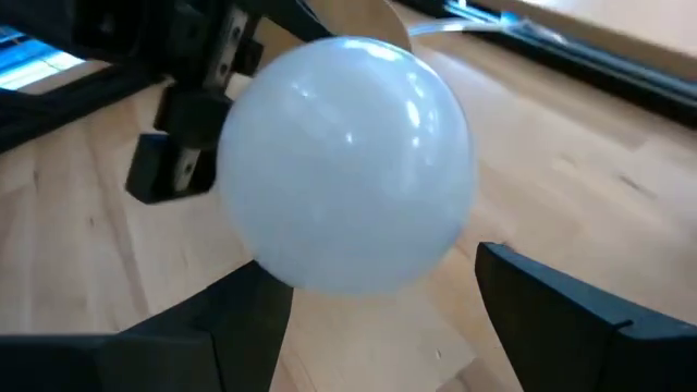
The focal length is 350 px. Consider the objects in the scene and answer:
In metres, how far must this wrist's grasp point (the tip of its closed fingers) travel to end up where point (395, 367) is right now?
0.140

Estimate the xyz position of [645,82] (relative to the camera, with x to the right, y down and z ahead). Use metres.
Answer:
(0.267, -0.107, 0.323)

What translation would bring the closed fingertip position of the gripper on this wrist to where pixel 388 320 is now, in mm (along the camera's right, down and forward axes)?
(12, 64, 129)

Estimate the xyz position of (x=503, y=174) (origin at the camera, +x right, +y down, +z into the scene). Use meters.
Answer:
(0.127, -0.020, 0.302)

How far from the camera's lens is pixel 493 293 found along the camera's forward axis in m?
0.094

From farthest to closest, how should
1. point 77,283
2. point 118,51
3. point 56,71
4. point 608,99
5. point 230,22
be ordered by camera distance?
1. point 56,71
2. point 608,99
3. point 77,283
4. point 230,22
5. point 118,51

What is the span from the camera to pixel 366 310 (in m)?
0.245

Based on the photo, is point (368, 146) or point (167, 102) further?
point (167, 102)

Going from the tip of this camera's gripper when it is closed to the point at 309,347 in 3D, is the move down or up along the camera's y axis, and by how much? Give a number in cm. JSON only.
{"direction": "down", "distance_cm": 8.1}

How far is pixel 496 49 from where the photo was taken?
0.425 metres

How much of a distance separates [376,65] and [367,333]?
0.197 m

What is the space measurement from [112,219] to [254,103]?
345 millimetres

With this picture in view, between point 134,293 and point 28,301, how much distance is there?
0.099 meters

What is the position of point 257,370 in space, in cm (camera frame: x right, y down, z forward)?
(-2.2, 3.8, 7.8)

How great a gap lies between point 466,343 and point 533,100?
25.7 centimetres

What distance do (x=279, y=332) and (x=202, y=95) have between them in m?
0.131

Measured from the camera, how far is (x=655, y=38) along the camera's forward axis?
41.5 cm

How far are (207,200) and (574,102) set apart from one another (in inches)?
14.56

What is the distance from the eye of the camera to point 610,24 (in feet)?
1.478

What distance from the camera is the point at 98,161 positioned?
40.9 centimetres

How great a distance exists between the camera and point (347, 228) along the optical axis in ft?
0.244

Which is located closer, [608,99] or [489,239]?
[489,239]

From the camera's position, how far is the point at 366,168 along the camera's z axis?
0.236 feet

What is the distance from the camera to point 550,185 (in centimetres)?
28.7

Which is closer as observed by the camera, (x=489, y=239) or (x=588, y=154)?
(x=489, y=239)

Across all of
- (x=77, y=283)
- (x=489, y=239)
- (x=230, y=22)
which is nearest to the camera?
(x=230, y=22)

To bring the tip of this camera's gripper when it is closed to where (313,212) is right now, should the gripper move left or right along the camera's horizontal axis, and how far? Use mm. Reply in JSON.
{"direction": "left", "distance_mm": 19}
